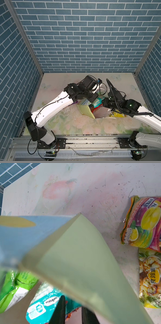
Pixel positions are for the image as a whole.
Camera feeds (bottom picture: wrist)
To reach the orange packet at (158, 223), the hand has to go right.
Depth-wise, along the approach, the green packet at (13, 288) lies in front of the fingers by 3.4 centimetres.
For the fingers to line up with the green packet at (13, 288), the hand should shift 8.9 centimetres left.
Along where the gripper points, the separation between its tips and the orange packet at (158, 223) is 12.9 centimetres.
